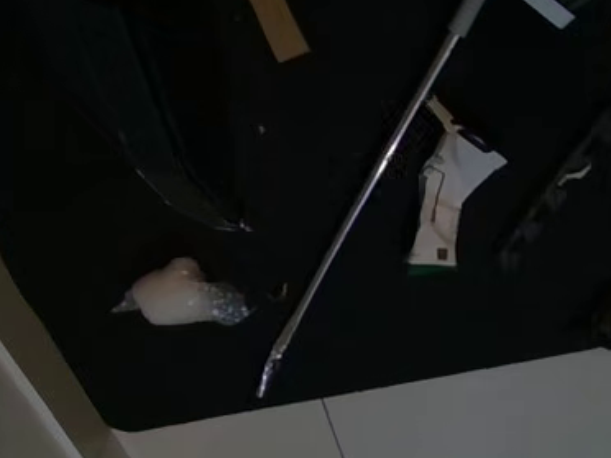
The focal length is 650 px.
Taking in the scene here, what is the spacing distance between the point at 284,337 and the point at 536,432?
1.246 feet

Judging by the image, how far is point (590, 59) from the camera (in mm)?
588

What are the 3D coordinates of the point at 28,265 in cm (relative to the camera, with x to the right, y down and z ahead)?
(-30.0, 4.1, 74.7)

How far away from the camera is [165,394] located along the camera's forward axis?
0.830 metres

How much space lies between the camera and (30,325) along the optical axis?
770 mm

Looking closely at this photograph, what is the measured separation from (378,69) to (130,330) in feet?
1.363

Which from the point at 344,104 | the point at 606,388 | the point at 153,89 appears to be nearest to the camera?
the point at 153,89

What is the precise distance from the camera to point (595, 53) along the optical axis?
0.586 metres

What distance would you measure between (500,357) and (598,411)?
0.182 meters

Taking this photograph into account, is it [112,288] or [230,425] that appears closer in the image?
[112,288]

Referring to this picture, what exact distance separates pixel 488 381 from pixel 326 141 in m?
0.384

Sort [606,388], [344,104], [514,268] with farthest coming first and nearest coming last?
[606,388] > [514,268] > [344,104]

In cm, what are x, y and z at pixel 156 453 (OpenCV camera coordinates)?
(-20.2, 30.7, 88.9)

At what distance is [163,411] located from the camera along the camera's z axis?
2.768 feet

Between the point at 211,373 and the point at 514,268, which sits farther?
the point at 211,373

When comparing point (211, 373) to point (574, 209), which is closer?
point (574, 209)

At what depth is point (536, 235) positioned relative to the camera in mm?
666

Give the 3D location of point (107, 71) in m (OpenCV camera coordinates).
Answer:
(-0.021, -0.016, 0.073)

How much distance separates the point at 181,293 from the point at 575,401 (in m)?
0.525

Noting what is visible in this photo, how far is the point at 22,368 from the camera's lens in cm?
75.1

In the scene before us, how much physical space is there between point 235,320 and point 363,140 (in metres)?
0.232

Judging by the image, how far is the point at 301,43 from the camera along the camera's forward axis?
1.963ft

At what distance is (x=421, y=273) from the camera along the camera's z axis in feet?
2.302
